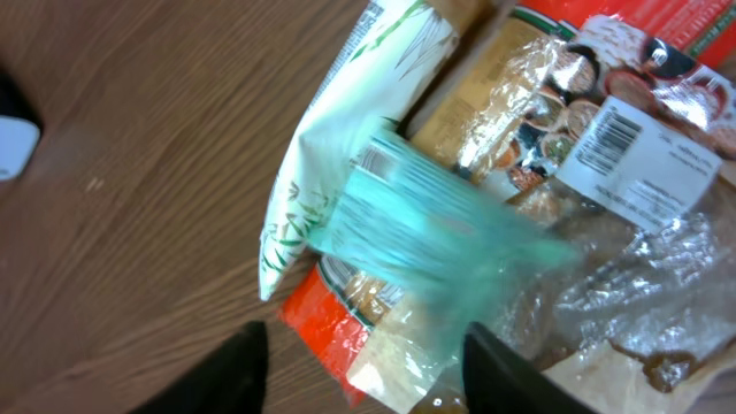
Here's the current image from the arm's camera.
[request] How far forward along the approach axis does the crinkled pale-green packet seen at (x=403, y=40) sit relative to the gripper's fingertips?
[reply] Roughly 0.125 metres ahead of the tips.
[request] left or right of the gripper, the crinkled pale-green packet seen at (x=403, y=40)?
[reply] Right, I think.
